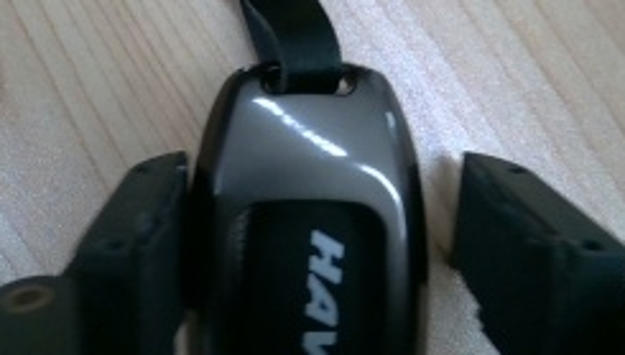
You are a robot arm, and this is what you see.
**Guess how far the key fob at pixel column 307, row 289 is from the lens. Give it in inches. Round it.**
About 3 inches.

